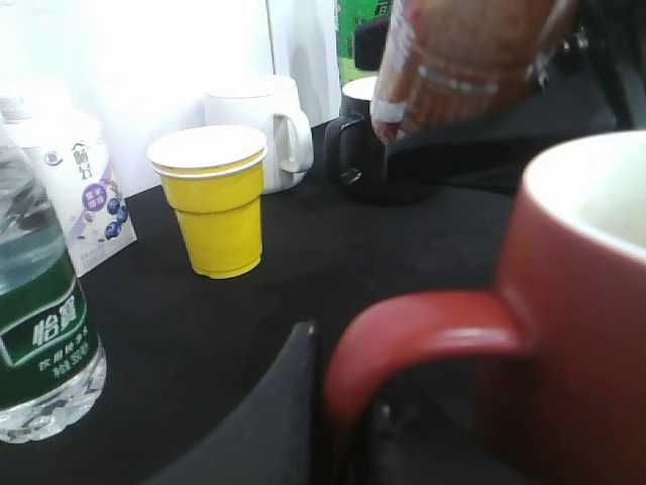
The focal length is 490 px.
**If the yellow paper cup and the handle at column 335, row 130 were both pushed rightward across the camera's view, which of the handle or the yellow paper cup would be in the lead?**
the handle

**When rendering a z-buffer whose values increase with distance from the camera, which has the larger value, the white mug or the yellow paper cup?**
the white mug

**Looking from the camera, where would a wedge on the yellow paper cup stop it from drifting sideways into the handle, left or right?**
right

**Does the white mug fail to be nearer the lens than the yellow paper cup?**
yes

